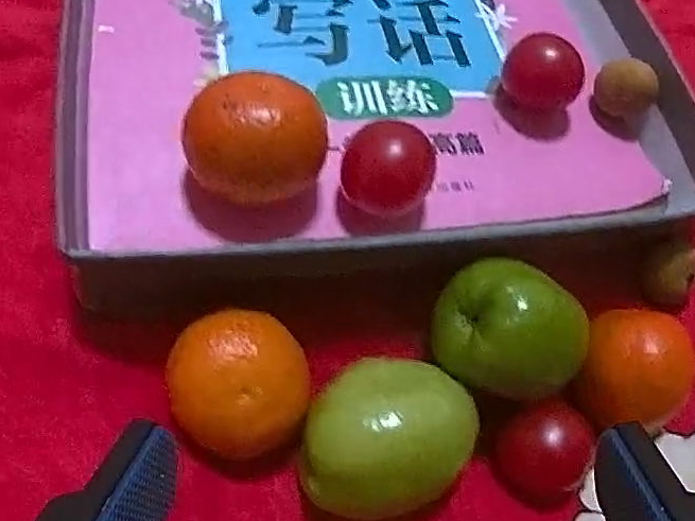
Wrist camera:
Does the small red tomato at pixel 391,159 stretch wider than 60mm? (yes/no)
no
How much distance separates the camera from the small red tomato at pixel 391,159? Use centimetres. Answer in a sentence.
The distance between the lens and the small red tomato at pixel 391,159 is 18.9cm.
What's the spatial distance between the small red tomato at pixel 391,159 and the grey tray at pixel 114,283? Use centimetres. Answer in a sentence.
The distance separating the small red tomato at pixel 391,159 and the grey tray at pixel 114,283 is roughly 8.5cm.
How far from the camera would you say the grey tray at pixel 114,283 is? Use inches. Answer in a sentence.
The camera sees the grey tray at pixel 114,283 at a depth of 6.2in.
